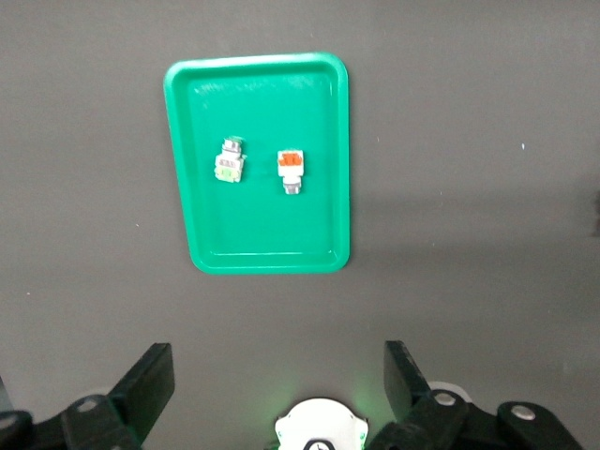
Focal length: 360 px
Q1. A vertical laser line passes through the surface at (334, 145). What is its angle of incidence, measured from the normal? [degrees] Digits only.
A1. 57

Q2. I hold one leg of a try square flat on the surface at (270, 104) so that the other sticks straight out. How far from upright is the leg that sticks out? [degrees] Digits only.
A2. 1

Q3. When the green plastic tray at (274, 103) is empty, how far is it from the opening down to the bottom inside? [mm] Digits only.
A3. 28

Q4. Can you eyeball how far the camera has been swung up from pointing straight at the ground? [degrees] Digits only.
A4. 19

